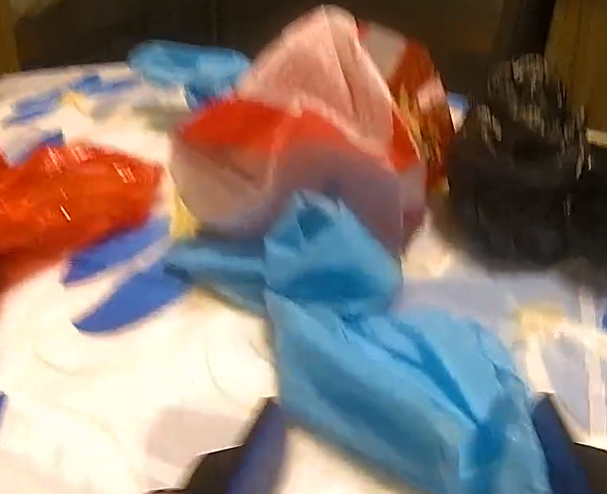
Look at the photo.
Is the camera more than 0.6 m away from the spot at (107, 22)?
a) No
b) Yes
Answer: b
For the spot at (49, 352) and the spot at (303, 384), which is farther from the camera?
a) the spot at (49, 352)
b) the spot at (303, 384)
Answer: a
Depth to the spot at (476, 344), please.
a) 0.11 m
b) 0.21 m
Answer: a
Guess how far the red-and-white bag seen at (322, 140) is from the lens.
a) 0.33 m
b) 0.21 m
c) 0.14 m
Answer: c
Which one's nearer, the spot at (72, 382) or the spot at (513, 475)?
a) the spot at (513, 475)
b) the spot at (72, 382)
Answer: a
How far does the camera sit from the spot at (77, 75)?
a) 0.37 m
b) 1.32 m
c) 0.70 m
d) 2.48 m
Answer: a
